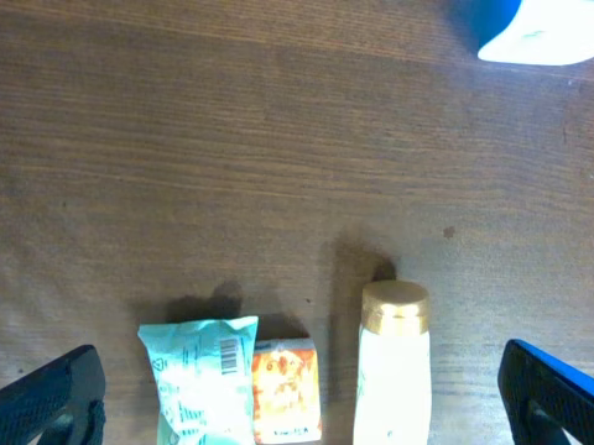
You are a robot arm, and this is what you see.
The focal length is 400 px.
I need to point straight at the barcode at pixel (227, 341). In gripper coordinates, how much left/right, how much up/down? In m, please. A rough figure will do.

Left 0.05 m, then down 0.12 m.

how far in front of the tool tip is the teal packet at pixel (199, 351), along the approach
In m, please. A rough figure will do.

Roughly 0.13 m.

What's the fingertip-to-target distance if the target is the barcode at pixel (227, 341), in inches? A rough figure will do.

Roughly 8 in.

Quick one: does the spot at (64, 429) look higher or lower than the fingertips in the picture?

Lower.

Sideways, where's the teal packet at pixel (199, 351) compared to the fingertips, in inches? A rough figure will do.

Left 3 in.

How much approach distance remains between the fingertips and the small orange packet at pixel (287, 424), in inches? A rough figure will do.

Roughly 5 in.

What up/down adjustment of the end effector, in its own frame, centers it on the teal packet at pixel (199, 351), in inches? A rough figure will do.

Down 5 in.

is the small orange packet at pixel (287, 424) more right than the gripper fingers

No.

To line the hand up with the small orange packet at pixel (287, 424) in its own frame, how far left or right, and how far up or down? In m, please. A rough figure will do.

Left 0.01 m, then down 0.19 m.

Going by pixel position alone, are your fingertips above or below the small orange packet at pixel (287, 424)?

Above.

